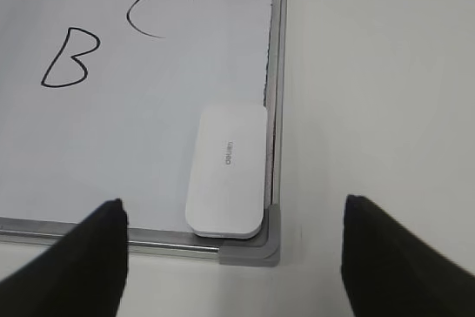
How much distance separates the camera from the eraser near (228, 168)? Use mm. 360 millimetres
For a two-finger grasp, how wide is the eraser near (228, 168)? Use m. 0.063 metres
